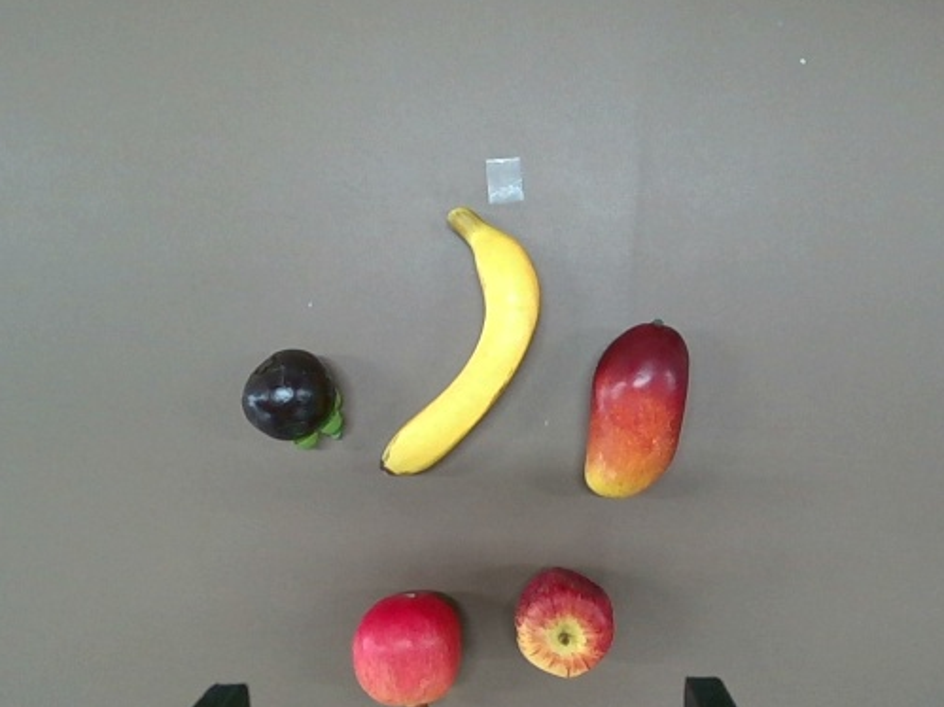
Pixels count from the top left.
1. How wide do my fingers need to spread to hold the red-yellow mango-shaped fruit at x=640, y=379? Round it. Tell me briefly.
My estimate is 0.06 m.
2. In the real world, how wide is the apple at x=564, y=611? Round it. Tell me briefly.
About 0.07 m.
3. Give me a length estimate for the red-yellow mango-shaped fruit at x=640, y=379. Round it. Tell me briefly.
It measures roughly 0.11 m.
